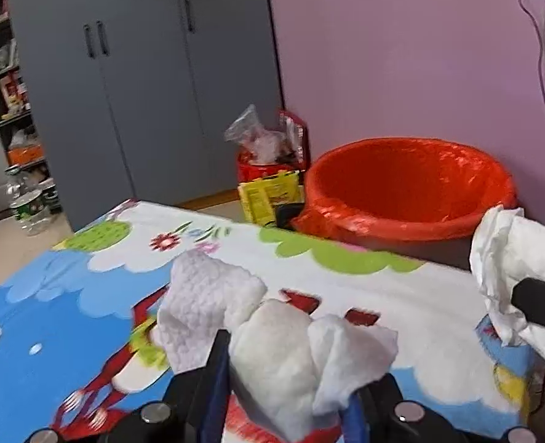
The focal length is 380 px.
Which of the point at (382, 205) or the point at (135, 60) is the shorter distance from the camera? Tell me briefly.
The point at (382, 205), it seems.
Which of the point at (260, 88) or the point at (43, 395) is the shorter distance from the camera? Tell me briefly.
The point at (43, 395), it seems.
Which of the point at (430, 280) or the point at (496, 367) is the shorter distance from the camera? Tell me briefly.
The point at (496, 367), it seems.
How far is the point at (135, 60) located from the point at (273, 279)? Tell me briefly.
They're about 1.558 m apart.
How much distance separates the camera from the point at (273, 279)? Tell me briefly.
About 0.357 m from the camera.
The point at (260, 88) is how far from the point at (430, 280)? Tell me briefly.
My estimate is 1.602 m.
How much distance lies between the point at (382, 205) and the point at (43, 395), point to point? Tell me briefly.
It's about 0.516 m.
